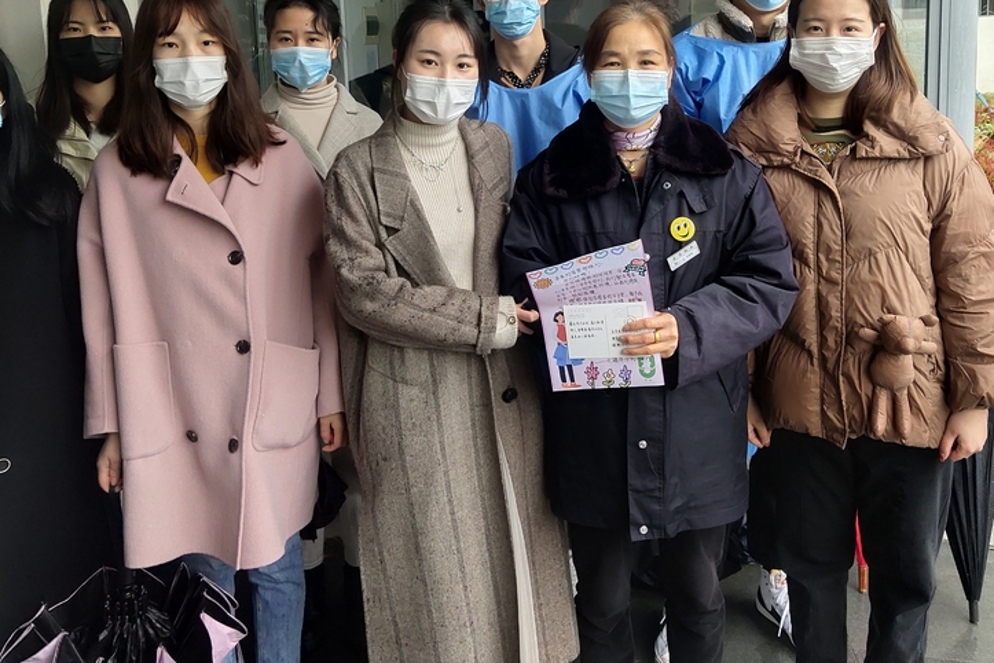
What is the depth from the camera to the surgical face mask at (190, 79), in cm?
216.0
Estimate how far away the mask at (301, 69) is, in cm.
274.0
